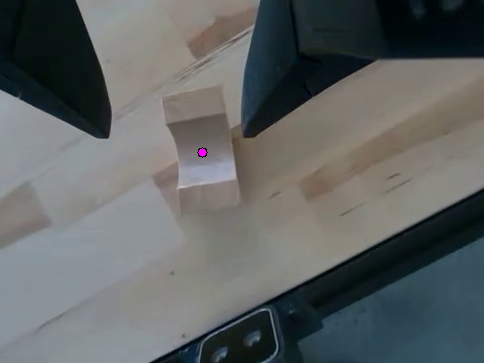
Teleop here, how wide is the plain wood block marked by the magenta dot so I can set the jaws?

Close to 0.029 metres.

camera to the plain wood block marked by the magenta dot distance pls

0.169 metres or so.

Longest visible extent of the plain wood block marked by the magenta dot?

Estimated 0.058 metres.

